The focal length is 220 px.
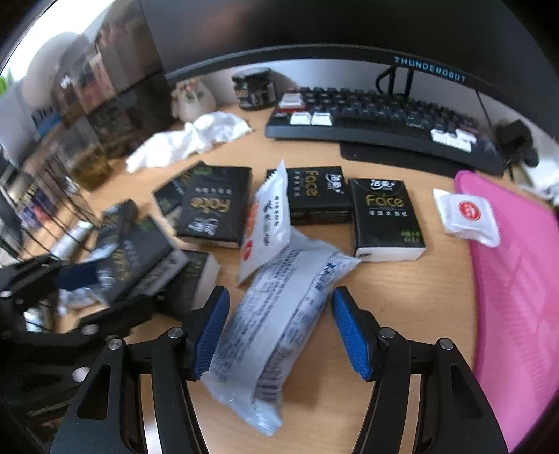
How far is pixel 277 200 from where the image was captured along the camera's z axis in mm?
119

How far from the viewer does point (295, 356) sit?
9.7cm

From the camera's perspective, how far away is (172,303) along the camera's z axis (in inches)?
4.55

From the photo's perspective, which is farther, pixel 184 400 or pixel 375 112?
pixel 375 112

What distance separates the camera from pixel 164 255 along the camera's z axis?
0.364 ft

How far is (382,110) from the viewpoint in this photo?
0.203 metres

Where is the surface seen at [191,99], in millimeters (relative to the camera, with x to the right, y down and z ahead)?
(-146, -227, 288)

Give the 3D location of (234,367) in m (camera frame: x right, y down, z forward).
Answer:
(-0.022, 0.066, 0.091)

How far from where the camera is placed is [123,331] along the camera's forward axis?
86 mm

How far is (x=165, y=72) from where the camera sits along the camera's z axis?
0.552ft

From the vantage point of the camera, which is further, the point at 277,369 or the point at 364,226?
the point at 364,226

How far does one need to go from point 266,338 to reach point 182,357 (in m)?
0.042

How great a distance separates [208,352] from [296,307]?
4.6cm

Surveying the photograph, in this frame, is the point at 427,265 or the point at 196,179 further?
the point at 196,179

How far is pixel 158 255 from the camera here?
110 millimetres

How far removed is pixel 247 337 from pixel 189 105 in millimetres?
362

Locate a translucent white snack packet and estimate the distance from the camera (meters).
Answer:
(276,314), 0.099 meters

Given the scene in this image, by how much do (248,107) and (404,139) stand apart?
9.35 inches
